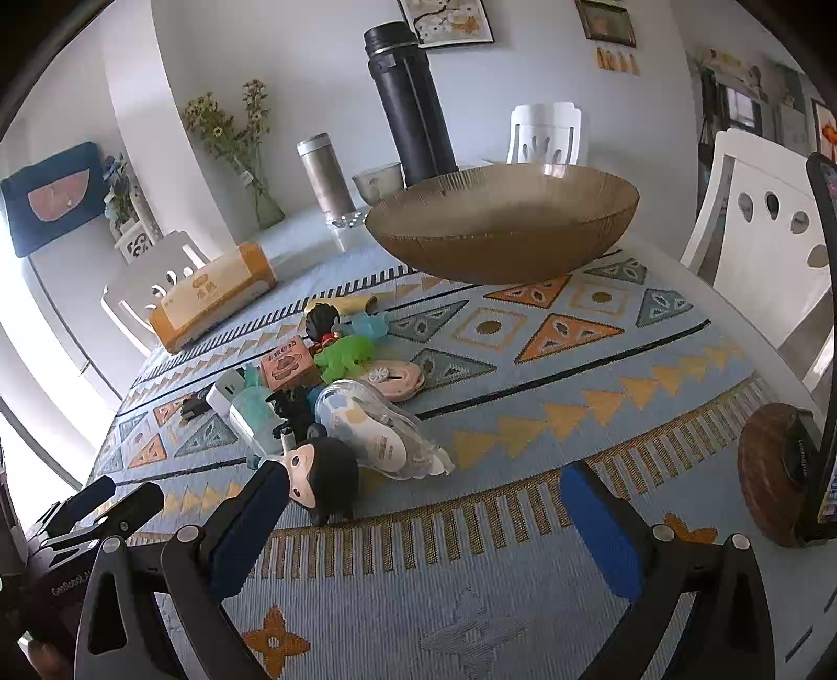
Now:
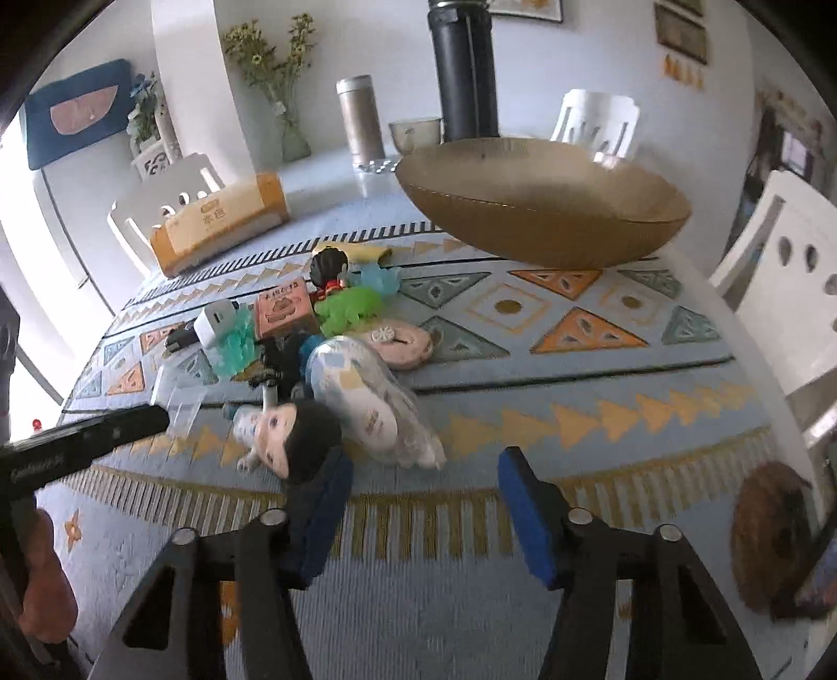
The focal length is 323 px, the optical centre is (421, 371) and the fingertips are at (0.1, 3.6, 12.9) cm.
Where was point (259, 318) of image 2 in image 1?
[266, 377]
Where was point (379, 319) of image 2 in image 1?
[373, 361]
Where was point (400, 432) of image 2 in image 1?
[408, 451]
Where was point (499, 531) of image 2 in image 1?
[512, 521]
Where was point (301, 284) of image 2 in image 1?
[299, 341]
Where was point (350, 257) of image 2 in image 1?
[340, 310]
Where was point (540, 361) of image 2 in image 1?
[525, 368]
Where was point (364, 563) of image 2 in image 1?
[396, 574]
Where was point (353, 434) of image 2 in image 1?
[367, 461]
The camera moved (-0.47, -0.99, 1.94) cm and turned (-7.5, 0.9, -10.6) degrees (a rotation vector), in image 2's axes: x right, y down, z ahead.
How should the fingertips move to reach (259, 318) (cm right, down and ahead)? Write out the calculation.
Same point in image 1: (266, 377)
Lens distortion: too large to triangulate
Depth by eye ≈ 21.1 cm
Right of the camera ≈ -11.8 cm
Down from the camera ≈ -3.9 cm
Offset = (right, down, depth) − fingertips = (-11.8, -3.9, 21.1) − (0.1, 3.6, 12.9) = (-11.9, -7.5, 8.2) cm
Between the fingers? no
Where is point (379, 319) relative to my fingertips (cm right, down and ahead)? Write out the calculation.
Same point in image 1: (373, 361)
Lens distortion: too large to triangulate
Depth by eye ≈ 20.6 cm
Right of the camera = (x − centre x) × depth / focal length = (379 − 421) × 20.6 / 323 = -2.7 cm
Down from the camera = (y − centre y) × depth / focal length = (319 − 371) × 20.6 / 323 = -3.3 cm
Offset = (right, down, depth) − fingertips = (-2.7, -3.3, 20.6) − (0.1, 3.6, 12.9) = (-2.8, -6.9, 7.7) cm
Between the fingers? no
